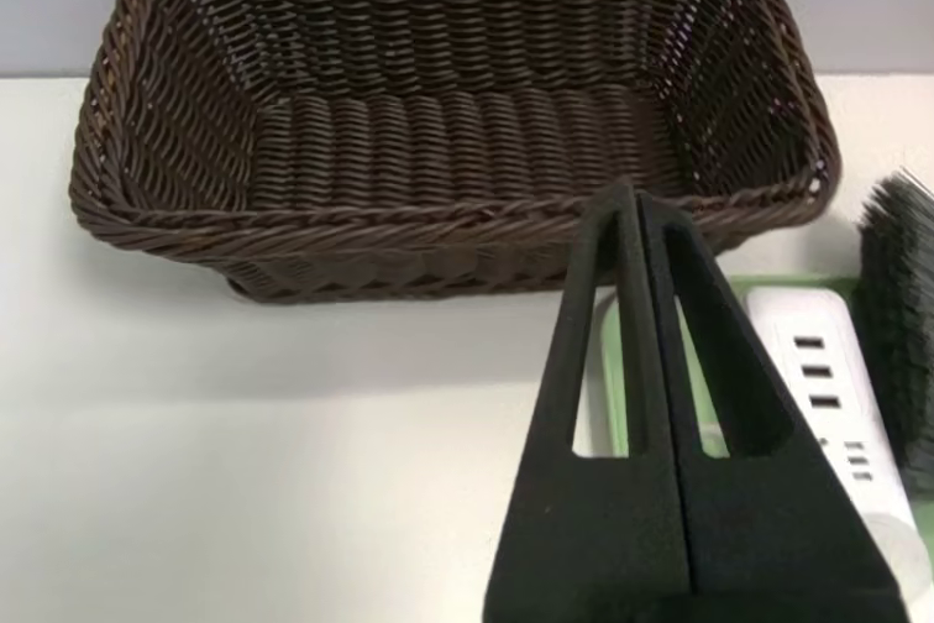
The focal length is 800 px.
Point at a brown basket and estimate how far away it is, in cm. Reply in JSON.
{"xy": [389, 77], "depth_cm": 45.1}
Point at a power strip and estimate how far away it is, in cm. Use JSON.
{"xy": [801, 318], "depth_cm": 35.1}
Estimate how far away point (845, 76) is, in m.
0.512
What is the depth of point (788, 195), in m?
0.311
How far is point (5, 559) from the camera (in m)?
0.302
